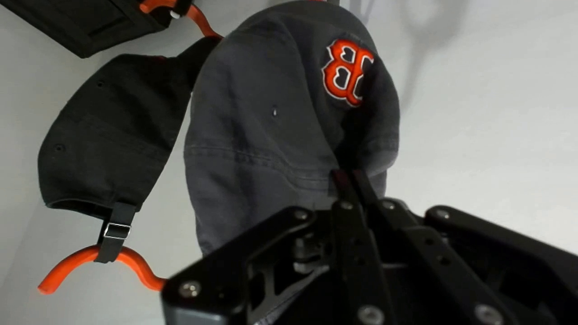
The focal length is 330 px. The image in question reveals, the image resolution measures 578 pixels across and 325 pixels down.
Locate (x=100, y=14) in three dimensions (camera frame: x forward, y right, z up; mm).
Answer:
(1116, -640, 500)

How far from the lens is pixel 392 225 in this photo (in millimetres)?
114

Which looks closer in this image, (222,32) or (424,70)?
(424,70)

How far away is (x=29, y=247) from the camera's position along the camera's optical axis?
1.21 meters

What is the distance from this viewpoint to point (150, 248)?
903 mm

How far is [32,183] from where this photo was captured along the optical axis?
126.1 cm

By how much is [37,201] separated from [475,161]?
147.7 cm

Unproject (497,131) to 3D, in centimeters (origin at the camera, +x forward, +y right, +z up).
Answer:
(57.9, 36.0, 5.5)

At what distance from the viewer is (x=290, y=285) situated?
0.12 m

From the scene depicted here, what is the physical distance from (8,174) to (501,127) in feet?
4.98

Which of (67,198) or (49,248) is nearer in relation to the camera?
(67,198)

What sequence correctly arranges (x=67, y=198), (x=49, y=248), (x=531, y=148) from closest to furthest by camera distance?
(x=67, y=198) < (x=531, y=148) < (x=49, y=248)

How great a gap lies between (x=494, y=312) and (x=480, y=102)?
0.64 m

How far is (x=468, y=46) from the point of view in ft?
2.16

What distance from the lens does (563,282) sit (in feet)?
0.29

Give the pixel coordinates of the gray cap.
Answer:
[253,99]

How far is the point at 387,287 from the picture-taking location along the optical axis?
0.255 feet

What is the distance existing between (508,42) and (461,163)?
0.25 meters
